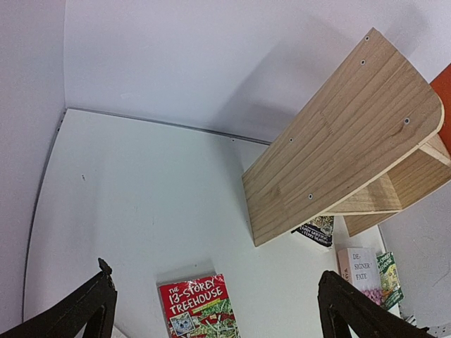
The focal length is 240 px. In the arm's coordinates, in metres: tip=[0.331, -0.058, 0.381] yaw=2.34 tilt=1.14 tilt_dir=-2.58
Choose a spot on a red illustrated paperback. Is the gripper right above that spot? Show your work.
Red illustrated paperback: at (196, 304)
Where the gripper would land: (133, 309)
Gap right in the image ≈ 0.116 m
Gap up in the image ≈ 0.022 m
Image right, in the arm's axes = (cos(yaw), sin(yaw)) = (cos(2.34), sin(2.34)) = (-0.696, 0.718)
Image up, in the arm's axes = (-sin(yaw), cos(yaw)) = (-0.718, -0.696)
Move = gap right * image right + gap up * image up = 0.116 * (-0.696, 0.718) + 0.022 * (-0.718, -0.696) = (-0.097, 0.068) m
Target = tip + move = (0.331, -0.058) + (-0.097, 0.068) = (0.234, 0.010) m
Distance to move = sqrt((-0.097)^2 + 0.068^2) = 0.118 m
Lined up (within 0.02 m)? 0.118 >= 0.02, so no
